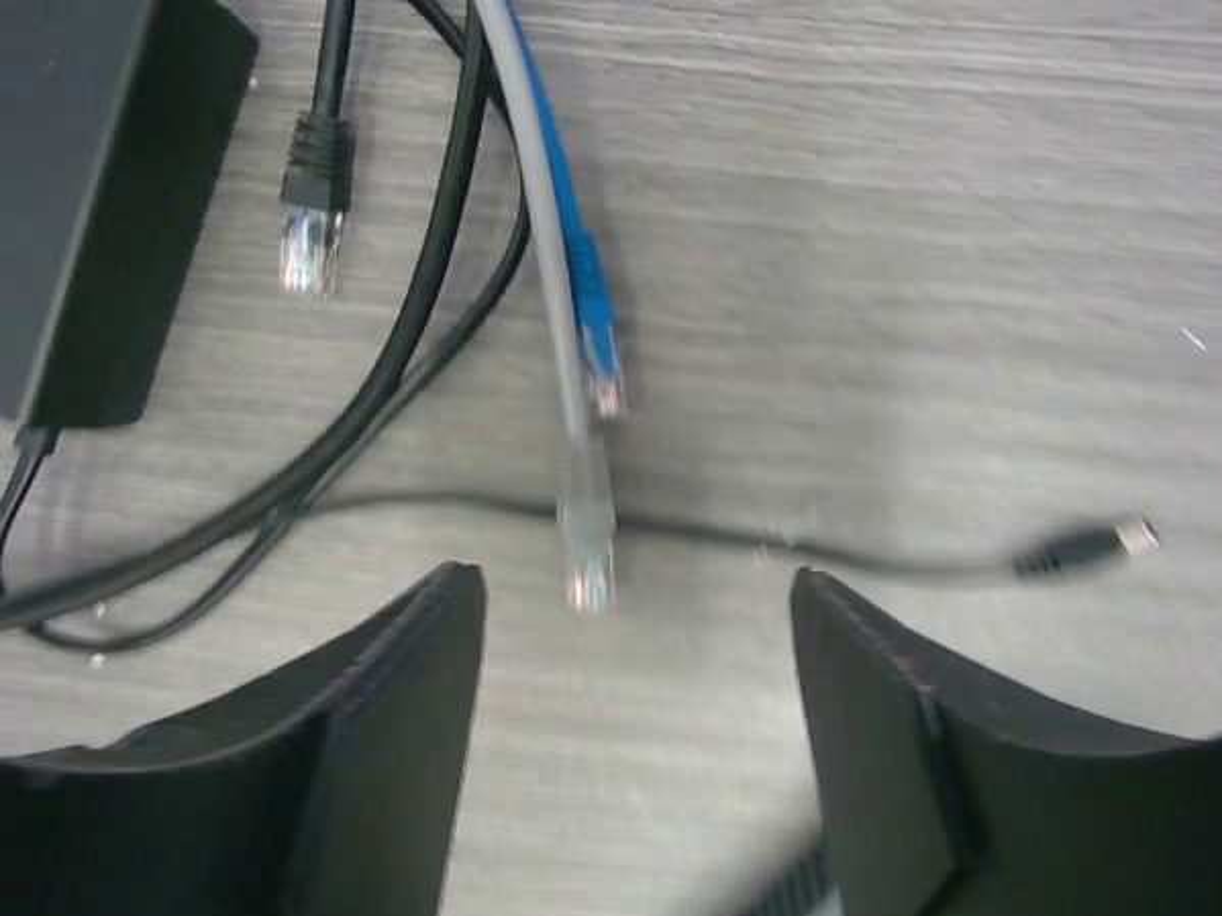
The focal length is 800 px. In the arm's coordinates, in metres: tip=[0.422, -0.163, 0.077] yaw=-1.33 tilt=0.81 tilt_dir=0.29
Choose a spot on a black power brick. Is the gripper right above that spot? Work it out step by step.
Black power brick: at (119, 90)
Where the gripper would land: (651, 547)
Gap right in the image ≈ -0.112 m
Gap up in the image ≈ 0.104 m
Image right, in the arm's axes = (cos(yaw), sin(yaw)) = (cos(-1.33), sin(-1.33)) = (0.238, -0.971)
Image up, in the arm's axes = (-sin(yaw), cos(yaw)) = (0.971, 0.238)
Move = gap right × image right + gap up × image up = -0.112 × (0.238, -0.971) + 0.104 × (0.971, 0.238) = (0.074, 0.134) m
Target = tip + move = (0.422, -0.163) + (0.074, 0.134) = (0.496, -0.029) m
Distance to move = √(0.074² + 0.134²) = 0.153 m
Lined up (within 0.02 m)? 0.153 ≥ 0.02, so no
